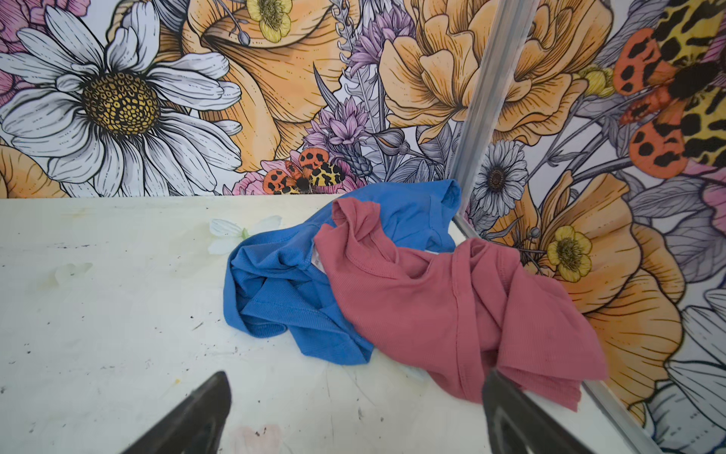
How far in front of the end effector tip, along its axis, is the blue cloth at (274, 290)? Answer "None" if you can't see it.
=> 5.8 inches
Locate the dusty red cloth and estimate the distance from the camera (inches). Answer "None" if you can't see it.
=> (451, 307), 9.2 inches
